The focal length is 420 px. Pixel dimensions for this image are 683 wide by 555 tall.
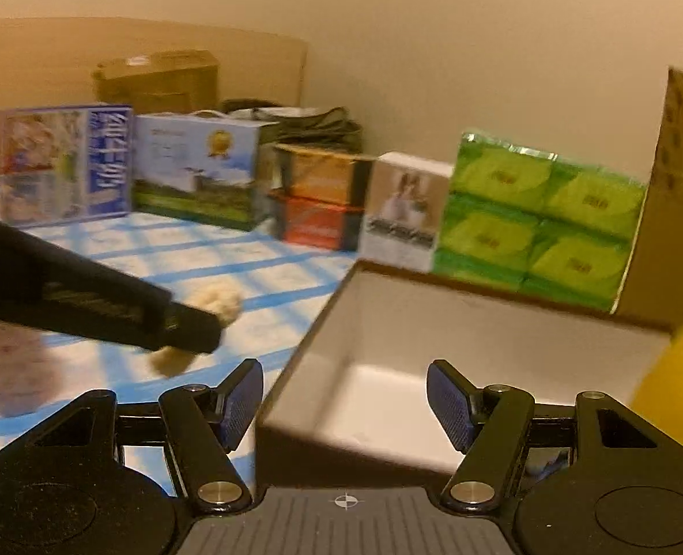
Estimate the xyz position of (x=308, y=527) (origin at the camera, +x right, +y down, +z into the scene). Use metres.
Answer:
(-0.005, 0.034, 0.052)

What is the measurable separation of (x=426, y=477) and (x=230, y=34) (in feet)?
5.696

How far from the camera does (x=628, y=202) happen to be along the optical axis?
0.450 meters

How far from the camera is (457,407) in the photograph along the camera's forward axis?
102 millimetres

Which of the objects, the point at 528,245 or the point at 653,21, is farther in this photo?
the point at 653,21

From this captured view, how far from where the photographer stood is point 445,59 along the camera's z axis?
121.3 cm

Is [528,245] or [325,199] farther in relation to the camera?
[325,199]

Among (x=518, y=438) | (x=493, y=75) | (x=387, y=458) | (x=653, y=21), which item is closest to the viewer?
(x=518, y=438)

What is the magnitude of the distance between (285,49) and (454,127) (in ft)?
2.896

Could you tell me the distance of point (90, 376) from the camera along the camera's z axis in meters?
0.348

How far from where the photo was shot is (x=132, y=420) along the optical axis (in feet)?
0.269

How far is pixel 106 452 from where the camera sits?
63 millimetres

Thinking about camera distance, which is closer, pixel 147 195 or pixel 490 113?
pixel 147 195

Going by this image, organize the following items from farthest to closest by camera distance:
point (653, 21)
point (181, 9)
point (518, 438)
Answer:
point (181, 9) → point (653, 21) → point (518, 438)

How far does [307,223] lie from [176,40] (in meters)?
1.128

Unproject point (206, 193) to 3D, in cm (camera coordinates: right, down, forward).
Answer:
(-25.6, -15.7, 78.0)

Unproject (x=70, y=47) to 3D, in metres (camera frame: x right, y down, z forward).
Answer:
(-0.931, -0.776, 1.105)

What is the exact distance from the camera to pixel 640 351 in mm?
359

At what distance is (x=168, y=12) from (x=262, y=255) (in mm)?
1259

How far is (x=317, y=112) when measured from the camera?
1.509 metres

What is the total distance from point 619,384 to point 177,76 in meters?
1.427

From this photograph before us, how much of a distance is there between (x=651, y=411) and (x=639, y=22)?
1122mm

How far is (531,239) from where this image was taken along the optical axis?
52.4 centimetres
